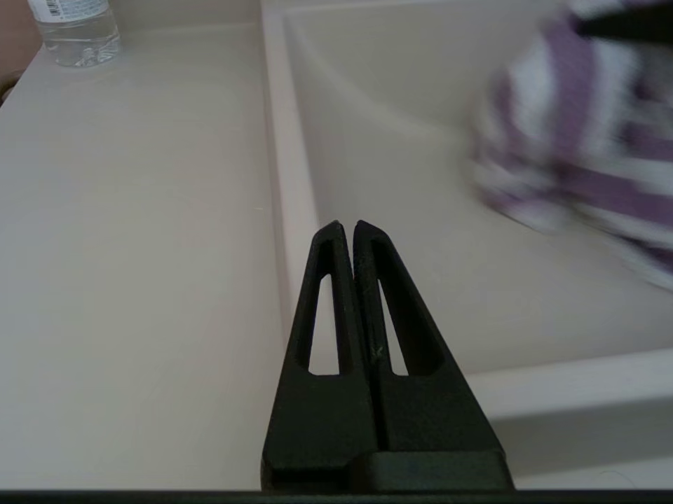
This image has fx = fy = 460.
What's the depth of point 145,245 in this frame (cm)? 27.5 cm
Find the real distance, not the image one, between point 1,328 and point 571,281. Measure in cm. 35.6 cm
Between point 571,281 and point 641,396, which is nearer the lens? point 641,396
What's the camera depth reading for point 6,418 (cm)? 20.2 cm
